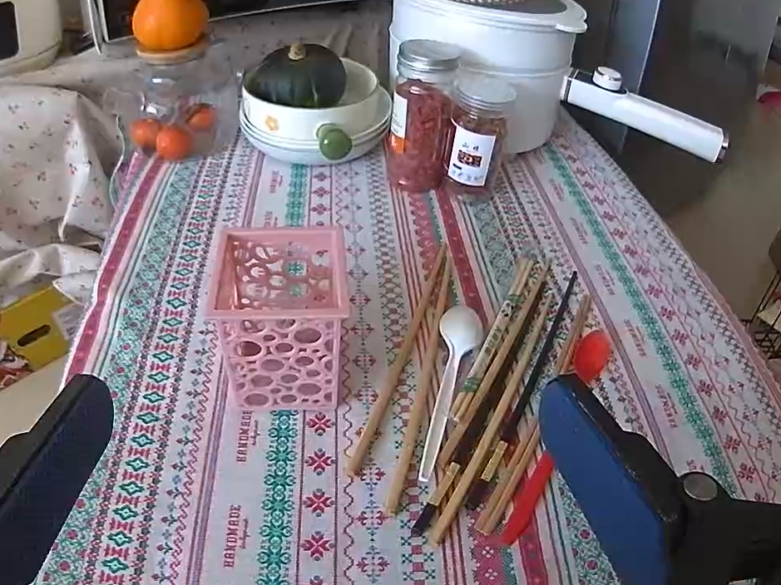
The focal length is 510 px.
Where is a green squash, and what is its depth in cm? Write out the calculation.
Pixel: (300, 75)
Opposite edges: (248, 75), (346, 75)
Apparent span = 346 - 248 = 98 px
Actual span ~ 10.7 cm
Depth = focal length * actual span / apparent span = 510 * 10.7 / 98 = 55.7 cm
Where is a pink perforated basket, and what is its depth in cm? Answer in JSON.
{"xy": [272, 348], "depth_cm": 28.3}
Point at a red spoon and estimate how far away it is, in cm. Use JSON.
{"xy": [591, 356], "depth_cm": 34.5}
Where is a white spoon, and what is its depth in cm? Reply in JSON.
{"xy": [462, 330], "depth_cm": 36.7}
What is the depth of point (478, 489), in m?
0.27
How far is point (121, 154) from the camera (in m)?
0.64
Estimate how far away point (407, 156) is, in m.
0.50
